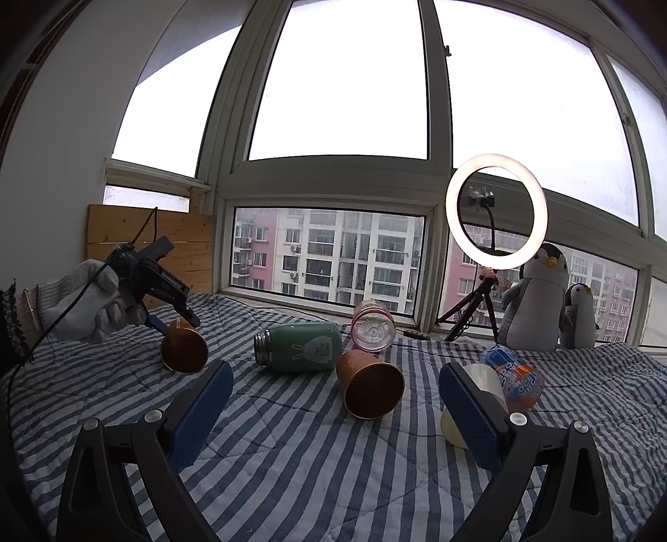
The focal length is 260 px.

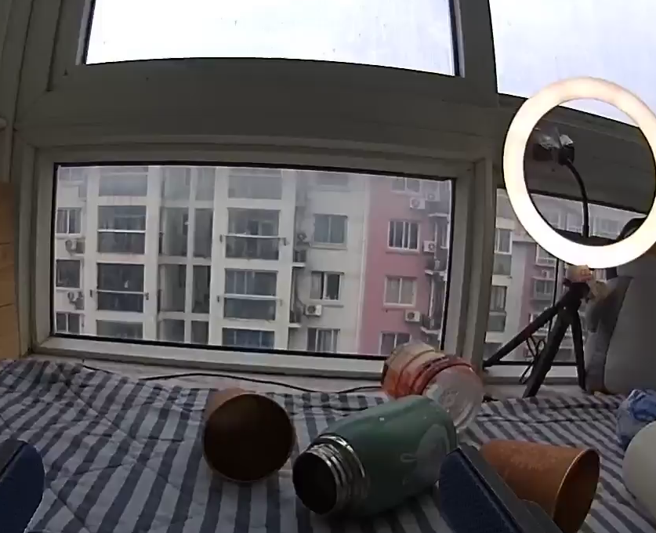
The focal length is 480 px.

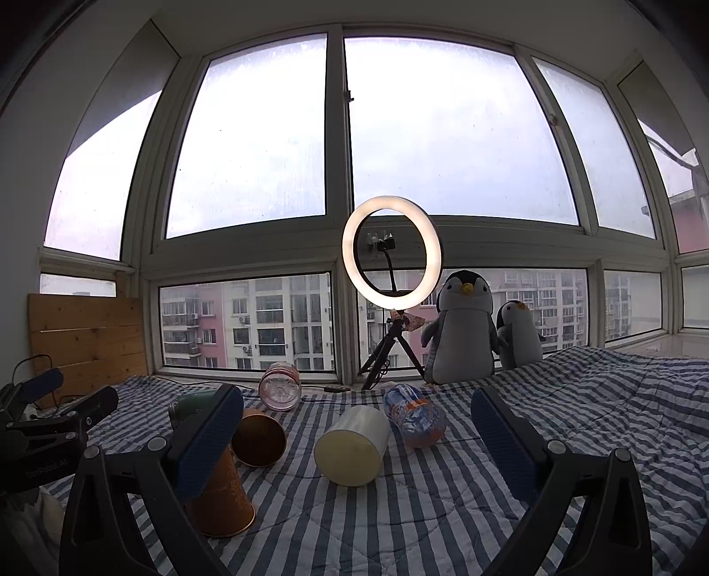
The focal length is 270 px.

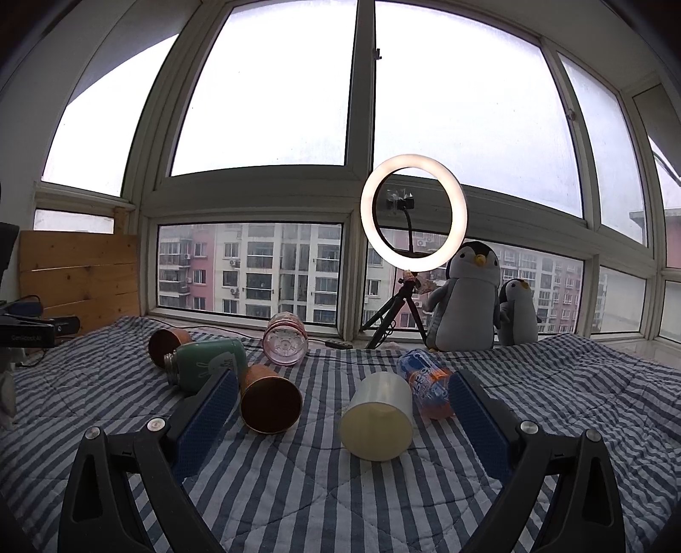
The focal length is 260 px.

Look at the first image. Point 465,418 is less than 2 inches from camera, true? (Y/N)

N

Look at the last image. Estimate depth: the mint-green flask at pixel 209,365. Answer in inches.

I'd say 12.9 inches.

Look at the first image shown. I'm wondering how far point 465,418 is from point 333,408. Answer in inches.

That's roughly 9.3 inches.

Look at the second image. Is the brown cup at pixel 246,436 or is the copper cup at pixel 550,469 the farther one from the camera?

The more distant is the brown cup.

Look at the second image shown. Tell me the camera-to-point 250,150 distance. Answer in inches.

Its depth is about 26.9 inches.

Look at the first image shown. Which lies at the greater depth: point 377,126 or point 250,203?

Point 250,203 is the more distant one.

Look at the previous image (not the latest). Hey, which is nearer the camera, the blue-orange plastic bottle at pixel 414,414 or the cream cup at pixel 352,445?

The cream cup, by the look of it.

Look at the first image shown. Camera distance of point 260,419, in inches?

9.9 inches.

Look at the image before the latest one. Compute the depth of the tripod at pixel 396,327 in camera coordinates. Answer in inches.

I'd estimate 25.2 inches.

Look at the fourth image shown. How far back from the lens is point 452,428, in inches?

11.2 inches or so.

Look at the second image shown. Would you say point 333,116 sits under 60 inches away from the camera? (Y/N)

Y

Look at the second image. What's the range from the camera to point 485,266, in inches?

Point 485,266 sits about 28.1 inches away.

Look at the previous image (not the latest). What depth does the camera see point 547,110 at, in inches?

About 28.5 inches from the camera.

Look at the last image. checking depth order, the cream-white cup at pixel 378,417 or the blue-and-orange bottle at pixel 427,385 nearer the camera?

It's the cream-white cup.

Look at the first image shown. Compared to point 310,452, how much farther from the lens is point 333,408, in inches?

It's 3.1 inches deeper.

